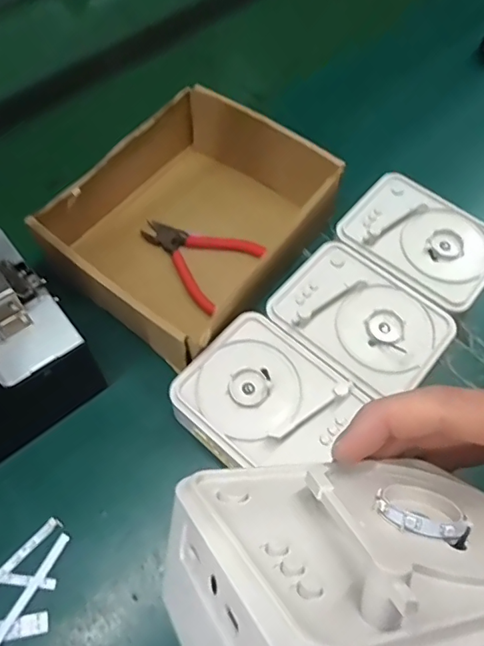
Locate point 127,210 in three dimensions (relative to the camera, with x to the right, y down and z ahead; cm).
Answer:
(-11.0, -10.8, 48.0)

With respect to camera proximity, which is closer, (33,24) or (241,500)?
(241,500)

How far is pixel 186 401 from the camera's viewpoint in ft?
1.151

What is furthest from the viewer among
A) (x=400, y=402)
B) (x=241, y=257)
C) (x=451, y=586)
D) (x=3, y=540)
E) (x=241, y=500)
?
(x=241, y=257)

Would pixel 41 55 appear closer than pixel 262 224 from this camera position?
No

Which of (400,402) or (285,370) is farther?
(285,370)

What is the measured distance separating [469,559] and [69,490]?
28.1 centimetres

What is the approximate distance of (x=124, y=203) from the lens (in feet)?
1.581

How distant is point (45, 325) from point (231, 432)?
14.4 centimetres

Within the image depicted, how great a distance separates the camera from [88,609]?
1.086 ft

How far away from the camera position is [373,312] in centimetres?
38.7

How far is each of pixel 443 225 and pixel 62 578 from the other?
1.308 feet

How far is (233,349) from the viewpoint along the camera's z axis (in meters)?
0.372

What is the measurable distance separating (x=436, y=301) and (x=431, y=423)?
22.8cm

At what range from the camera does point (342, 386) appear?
1.134 ft

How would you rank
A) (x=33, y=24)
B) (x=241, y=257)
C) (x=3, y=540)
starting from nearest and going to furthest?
(x=3, y=540)
(x=241, y=257)
(x=33, y=24)

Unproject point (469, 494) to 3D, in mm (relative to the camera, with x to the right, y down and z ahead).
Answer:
(92, 69, 203)

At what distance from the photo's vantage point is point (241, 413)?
34.9 cm

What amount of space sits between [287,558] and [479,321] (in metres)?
0.354

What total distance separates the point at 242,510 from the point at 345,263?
0.915 ft

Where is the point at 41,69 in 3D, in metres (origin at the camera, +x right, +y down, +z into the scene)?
(-0.275, -0.348, 0.687)

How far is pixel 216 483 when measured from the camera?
18.0 centimetres

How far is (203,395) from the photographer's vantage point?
354 millimetres
